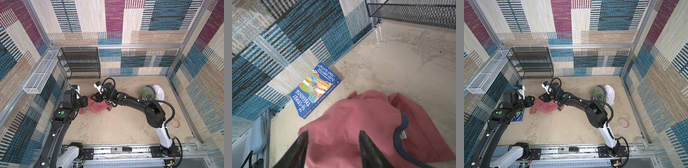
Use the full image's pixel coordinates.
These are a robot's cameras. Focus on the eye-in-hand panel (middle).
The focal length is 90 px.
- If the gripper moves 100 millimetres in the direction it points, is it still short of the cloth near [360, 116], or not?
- no
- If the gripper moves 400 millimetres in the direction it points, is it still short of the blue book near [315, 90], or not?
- no
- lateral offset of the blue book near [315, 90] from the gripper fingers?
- 6.7 centimetres left
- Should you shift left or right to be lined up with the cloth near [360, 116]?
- right
